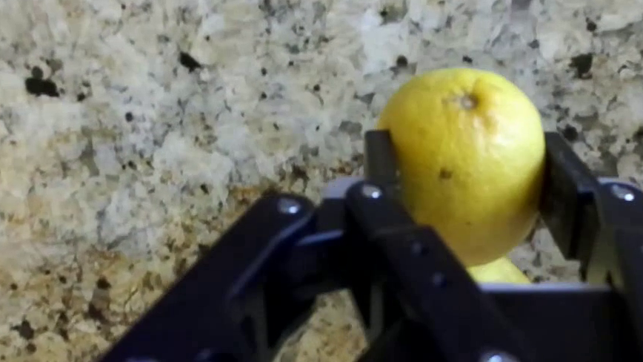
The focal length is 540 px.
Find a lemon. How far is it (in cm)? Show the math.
Location: (461, 119)
Opposite edges: (441, 70), (503, 255)
Span in pixels = √((503 − 441)² + (255 − 70)²) = 195 px
True span ≈ 5.9 cm
Depth = focal length × true span / span in pixels = 540 × 5.9 / 195 = 16.3 cm
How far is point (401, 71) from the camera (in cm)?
23.2
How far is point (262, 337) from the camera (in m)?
0.100
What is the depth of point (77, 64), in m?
0.255
